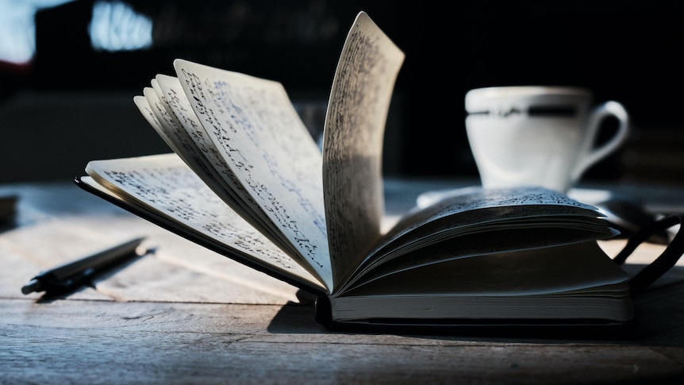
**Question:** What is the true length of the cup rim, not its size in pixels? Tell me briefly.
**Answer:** I make the cup rim about 9.2 cm.

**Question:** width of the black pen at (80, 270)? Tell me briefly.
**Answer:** About 1.2 cm, judging by the image.

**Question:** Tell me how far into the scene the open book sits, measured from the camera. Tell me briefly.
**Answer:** 33.8 cm from the camera.

